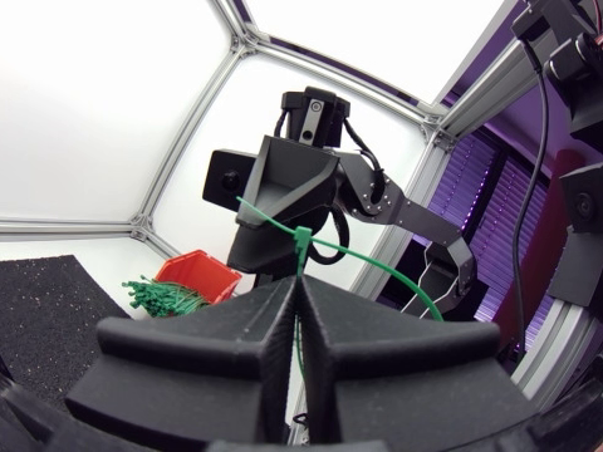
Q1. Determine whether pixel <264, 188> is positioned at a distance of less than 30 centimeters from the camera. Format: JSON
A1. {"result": true}

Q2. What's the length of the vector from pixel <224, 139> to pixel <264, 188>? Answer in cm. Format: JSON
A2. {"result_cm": 78.1}

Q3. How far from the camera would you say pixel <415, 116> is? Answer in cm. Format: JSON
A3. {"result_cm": 75.2}

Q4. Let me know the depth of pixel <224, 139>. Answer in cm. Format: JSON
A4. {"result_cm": 85.5}

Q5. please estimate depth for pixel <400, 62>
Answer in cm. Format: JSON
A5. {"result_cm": 58.7}

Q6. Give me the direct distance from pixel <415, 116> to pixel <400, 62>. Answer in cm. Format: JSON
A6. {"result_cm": 20.5}

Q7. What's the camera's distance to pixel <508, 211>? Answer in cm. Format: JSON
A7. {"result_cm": 225.9}

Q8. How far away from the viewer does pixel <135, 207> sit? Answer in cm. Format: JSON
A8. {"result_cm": 84.6}

